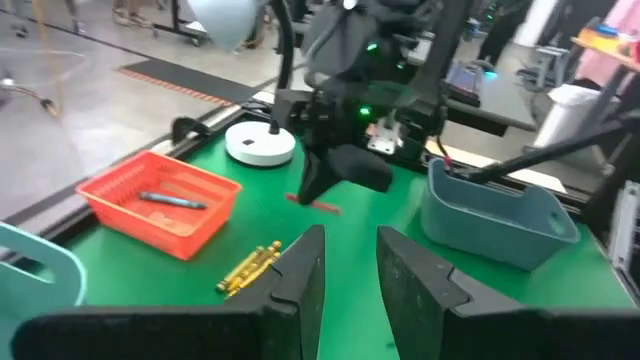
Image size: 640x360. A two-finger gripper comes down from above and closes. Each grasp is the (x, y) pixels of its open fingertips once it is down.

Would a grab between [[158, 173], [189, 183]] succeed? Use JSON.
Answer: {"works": false, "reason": "too_narrow"}

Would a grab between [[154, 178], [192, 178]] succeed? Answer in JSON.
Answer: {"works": false, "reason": "slips"}

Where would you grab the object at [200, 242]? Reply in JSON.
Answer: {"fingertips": [[117, 249], [140, 213]]}

